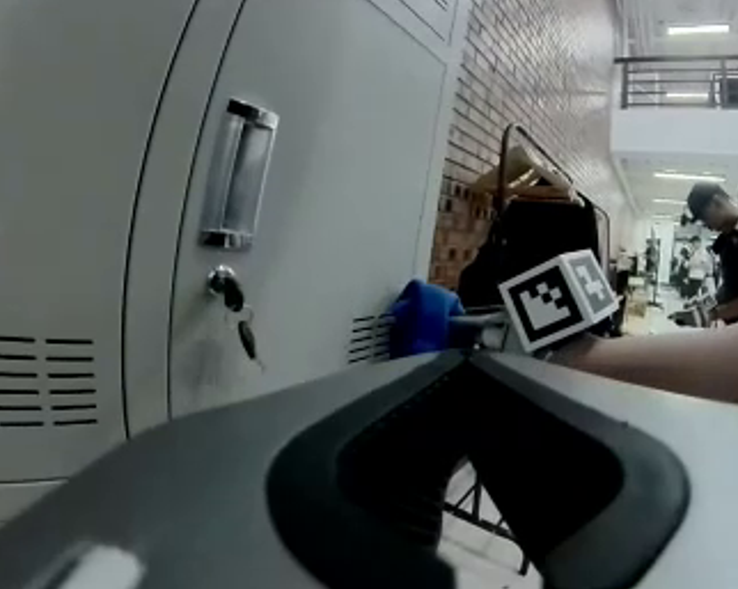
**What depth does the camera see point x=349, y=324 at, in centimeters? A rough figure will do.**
36

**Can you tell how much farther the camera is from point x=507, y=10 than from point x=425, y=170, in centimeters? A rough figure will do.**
76

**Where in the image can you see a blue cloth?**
x=422, y=315

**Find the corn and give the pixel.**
Not in view.

